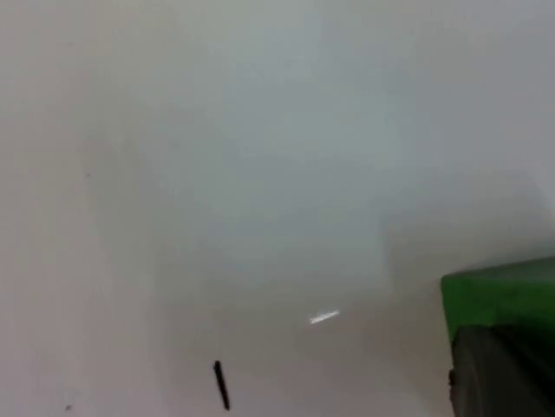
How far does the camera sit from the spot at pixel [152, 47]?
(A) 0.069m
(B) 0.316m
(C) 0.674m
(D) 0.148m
(D) 0.148m
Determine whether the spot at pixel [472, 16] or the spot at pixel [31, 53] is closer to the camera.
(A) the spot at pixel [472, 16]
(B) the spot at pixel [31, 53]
(B) the spot at pixel [31, 53]
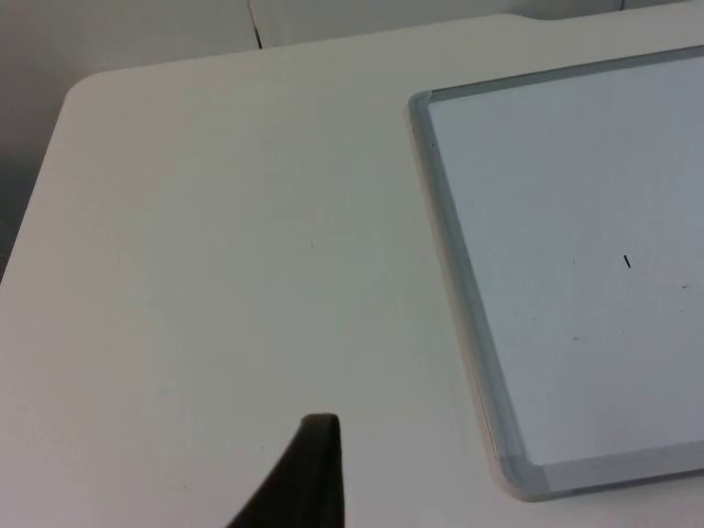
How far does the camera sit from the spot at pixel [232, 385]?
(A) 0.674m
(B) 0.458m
(B) 0.458m
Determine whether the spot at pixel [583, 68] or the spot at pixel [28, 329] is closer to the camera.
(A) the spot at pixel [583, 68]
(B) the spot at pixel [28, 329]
(B) the spot at pixel [28, 329]
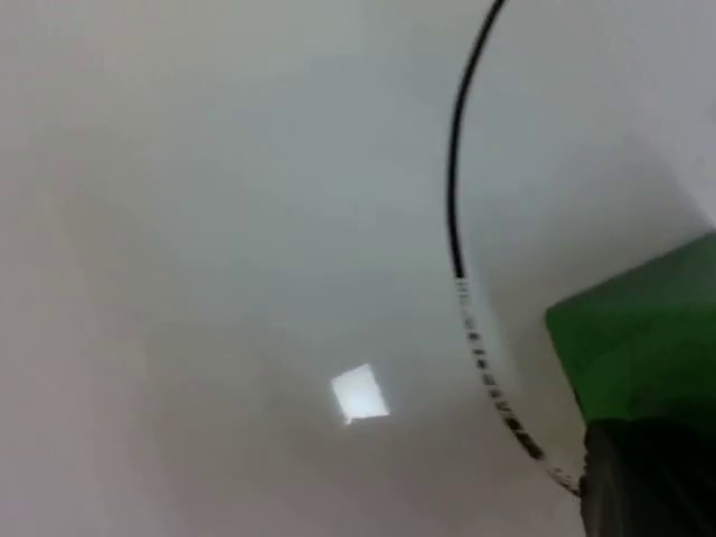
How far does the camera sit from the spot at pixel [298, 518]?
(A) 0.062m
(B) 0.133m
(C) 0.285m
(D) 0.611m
(B) 0.133m
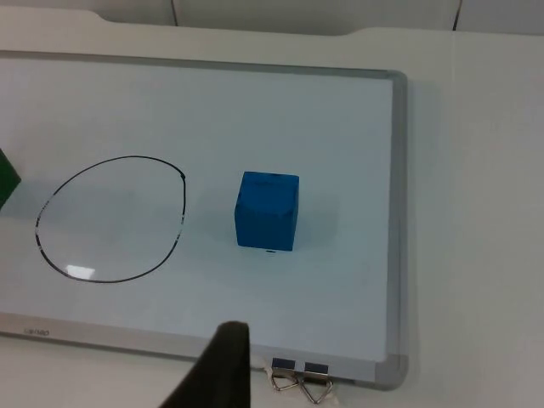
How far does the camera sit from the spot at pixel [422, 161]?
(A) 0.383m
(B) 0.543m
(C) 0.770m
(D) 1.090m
(B) 0.543m
